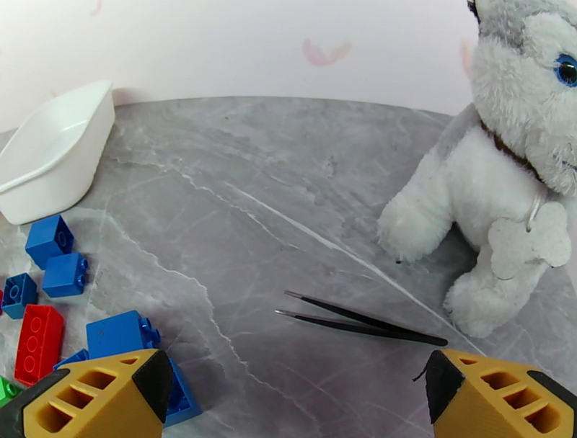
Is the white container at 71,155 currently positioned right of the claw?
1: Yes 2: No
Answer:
2: No
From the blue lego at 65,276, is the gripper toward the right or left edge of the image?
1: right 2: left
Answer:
1: right
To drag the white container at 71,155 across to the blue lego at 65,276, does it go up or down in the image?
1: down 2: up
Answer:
1: down
